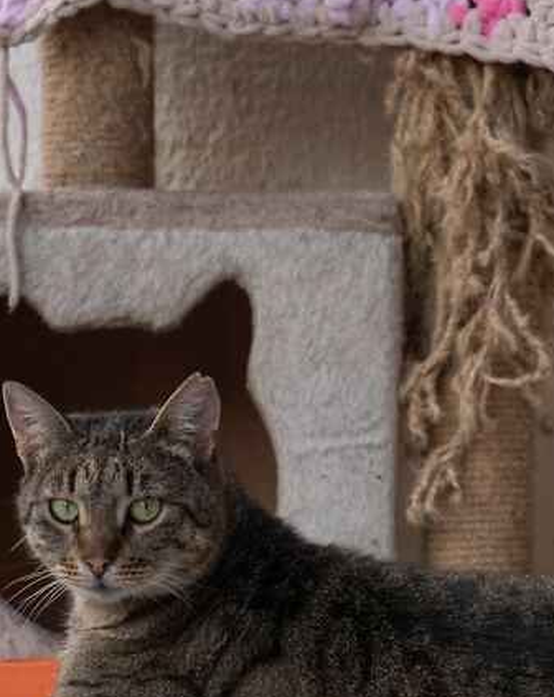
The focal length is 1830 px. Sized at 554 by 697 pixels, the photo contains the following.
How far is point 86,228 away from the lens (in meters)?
2.47

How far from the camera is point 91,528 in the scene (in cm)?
202

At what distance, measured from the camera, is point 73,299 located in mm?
2476

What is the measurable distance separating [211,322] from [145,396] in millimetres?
186

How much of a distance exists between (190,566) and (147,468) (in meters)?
0.12

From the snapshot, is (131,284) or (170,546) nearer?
(170,546)

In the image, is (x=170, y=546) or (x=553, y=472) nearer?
(x=170, y=546)

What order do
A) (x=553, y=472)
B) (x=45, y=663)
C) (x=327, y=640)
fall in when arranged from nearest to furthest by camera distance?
(x=327, y=640), (x=45, y=663), (x=553, y=472)

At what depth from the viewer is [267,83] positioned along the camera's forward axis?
9.47 ft

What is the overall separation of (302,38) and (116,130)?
29cm

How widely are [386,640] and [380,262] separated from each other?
28.8 inches

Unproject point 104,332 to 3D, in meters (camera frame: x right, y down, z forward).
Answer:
(-0.29, -0.03, 3.09)

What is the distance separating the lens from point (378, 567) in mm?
2065

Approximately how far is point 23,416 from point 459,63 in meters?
0.81

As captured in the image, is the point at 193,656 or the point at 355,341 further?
the point at 355,341

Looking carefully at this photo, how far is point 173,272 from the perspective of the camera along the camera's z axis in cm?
247

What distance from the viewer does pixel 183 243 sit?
247 centimetres

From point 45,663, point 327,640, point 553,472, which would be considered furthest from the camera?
point 553,472

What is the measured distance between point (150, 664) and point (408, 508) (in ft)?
2.32

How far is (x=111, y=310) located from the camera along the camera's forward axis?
248cm

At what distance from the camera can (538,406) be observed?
253cm

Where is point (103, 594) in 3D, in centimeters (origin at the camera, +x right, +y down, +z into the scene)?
(-19, 27, 200)

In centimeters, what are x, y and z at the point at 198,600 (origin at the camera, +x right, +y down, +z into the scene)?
(-9, 28, 203)
